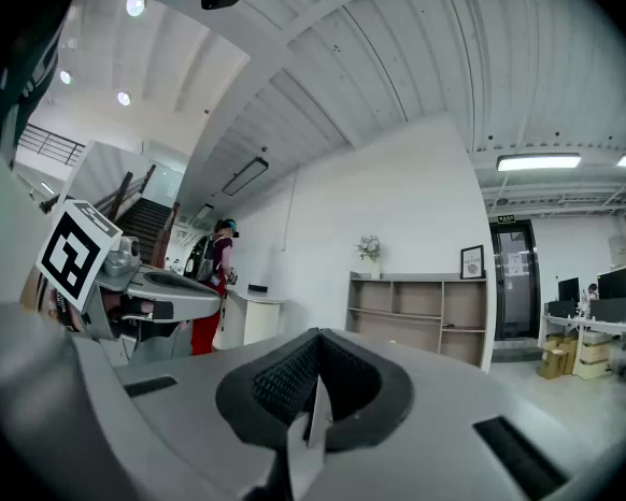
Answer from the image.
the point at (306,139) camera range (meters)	1.86
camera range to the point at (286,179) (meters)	2.47
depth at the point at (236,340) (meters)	1.47
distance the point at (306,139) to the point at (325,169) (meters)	0.49
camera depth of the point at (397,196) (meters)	1.24
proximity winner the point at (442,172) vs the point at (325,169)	point at (442,172)
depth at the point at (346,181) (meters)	1.65
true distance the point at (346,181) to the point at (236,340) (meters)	2.04
